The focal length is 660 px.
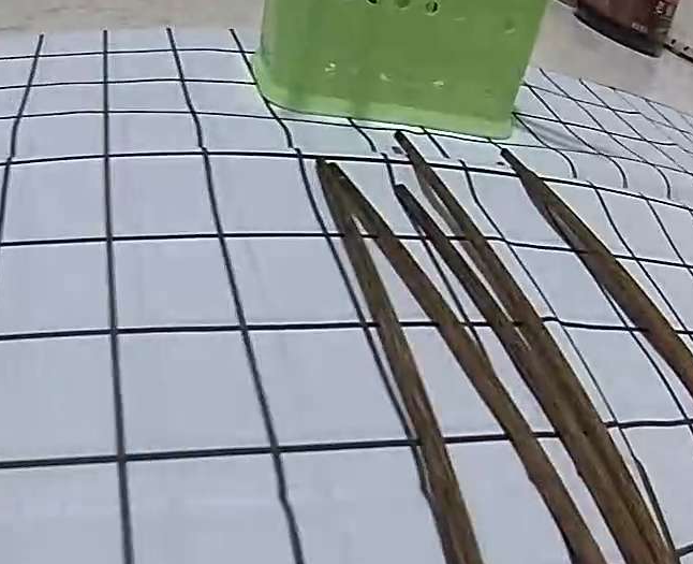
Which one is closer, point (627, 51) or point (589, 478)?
point (589, 478)

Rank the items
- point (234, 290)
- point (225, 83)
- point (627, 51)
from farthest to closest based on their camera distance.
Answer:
1. point (627, 51)
2. point (225, 83)
3. point (234, 290)

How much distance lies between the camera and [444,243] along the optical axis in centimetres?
25.7

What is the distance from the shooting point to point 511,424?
0.20 m

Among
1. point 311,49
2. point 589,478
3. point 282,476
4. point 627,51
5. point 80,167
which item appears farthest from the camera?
point 627,51

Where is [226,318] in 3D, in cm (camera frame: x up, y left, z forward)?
(-1.1, 3.7, 20.3)

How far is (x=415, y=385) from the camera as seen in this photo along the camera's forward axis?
196 millimetres

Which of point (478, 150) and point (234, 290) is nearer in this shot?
point (234, 290)

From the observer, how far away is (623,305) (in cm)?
26.7

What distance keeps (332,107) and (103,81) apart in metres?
0.12

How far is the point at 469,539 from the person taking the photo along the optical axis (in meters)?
0.16

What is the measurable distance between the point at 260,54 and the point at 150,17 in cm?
11.5

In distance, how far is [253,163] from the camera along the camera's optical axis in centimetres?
27.4

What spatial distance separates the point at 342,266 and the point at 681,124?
1.449 ft

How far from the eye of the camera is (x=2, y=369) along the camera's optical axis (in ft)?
0.55

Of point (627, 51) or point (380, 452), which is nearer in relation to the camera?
point (380, 452)

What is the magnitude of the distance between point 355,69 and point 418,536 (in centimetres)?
23.5

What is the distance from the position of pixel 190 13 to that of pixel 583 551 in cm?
42.0

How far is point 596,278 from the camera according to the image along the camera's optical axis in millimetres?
276

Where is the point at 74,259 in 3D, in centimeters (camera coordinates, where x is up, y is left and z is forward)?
(1.0, 8.9, 20.9)

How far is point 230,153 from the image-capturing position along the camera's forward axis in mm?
277

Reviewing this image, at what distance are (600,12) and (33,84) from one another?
0.64 meters

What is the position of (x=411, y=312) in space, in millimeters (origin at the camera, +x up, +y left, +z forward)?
(-10, -22, 226)
